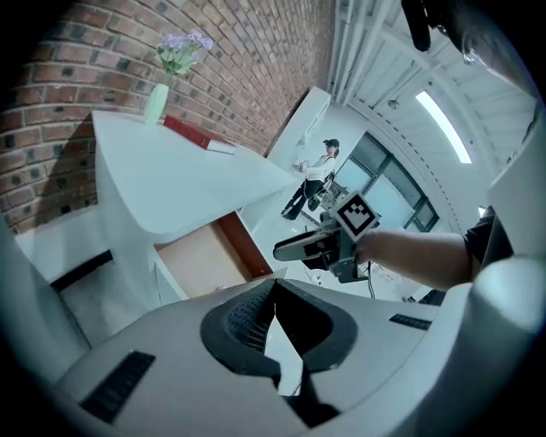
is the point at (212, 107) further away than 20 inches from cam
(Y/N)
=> Y
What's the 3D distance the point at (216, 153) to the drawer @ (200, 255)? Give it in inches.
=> approximately 13.1 inches
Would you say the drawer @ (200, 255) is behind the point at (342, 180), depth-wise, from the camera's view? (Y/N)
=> N
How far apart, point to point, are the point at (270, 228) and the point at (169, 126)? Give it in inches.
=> approximately 65.7 inches
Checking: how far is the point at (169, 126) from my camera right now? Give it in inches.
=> approximately 13.1 inches
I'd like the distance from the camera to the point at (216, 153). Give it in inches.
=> approximately 14.9 inches
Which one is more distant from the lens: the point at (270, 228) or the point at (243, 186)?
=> the point at (270, 228)
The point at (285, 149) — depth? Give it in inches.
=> approximately 65.9 inches
